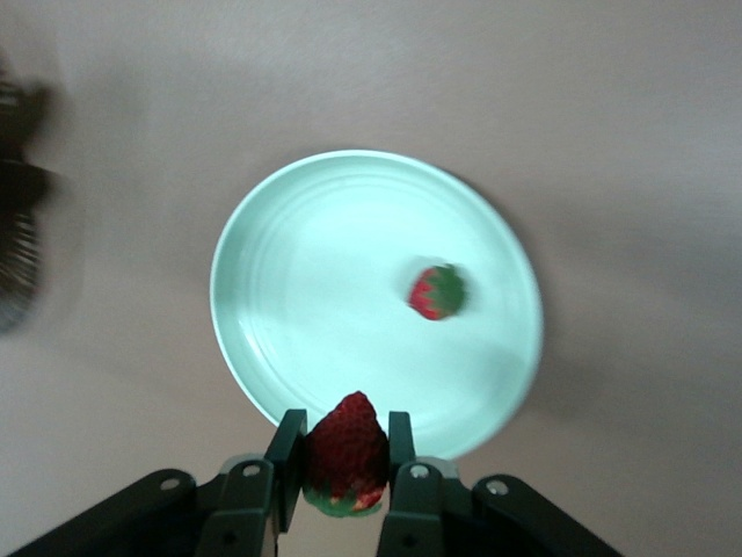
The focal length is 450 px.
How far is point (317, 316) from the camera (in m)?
0.29
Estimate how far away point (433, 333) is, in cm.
27.6
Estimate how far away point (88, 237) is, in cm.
32.8
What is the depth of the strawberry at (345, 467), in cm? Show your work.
Physical size ≈ 3.8 cm
Opposite edges: (345, 397), (345, 515)
Size in the image = 515 - 397 = 118 px
Distance = focal length * physical size / size in the image = 450 * 3.8 / 118 = 14.5 cm
